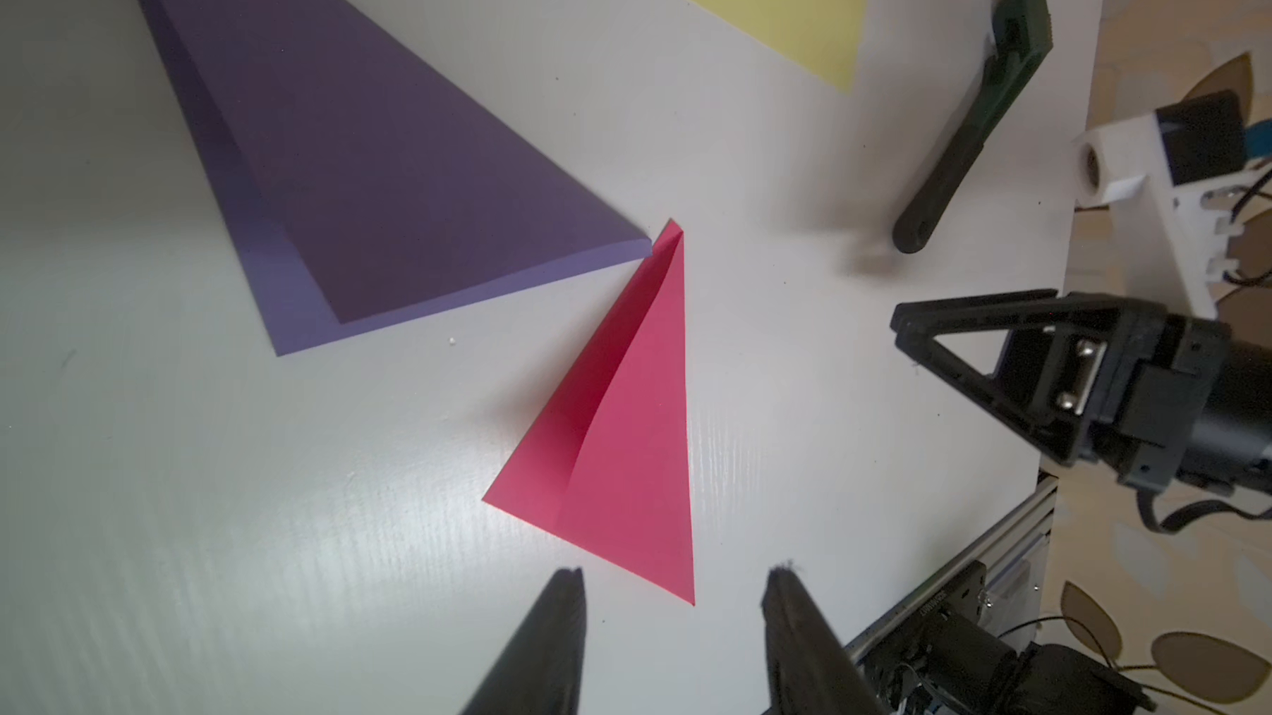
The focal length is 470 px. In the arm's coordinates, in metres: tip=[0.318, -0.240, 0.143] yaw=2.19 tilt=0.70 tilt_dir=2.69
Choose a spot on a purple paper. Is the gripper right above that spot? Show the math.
Purple paper: at (279, 56)
Where the gripper would land: (495, 416)
Offset right in the picture ≈ -0.057 m
Offset up in the picture ≈ 0.118 m
Picture right, in the arm's axes = (cos(yaw), sin(yaw)) = (cos(2.19), sin(2.19)) = (-0.580, 0.814)
Picture up, in the arm's axes = (-sin(yaw), cos(yaw)) = (-0.814, -0.580)
Move = offset right × picture right + offset up × picture up = -0.057 × (-0.580, 0.814) + 0.118 × (-0.814, -0.580) = (-0.063, -0.115) m
Target = tip + move = (0.318, -0.240) + (-0.063, -0.115) = (0.255, -0.355) m
Distance to move = √((-0.063)² + (-0.115)²) = 0.131 m
Lined up (within 0.02 m)? 0.131 ≥ 0.02, so no
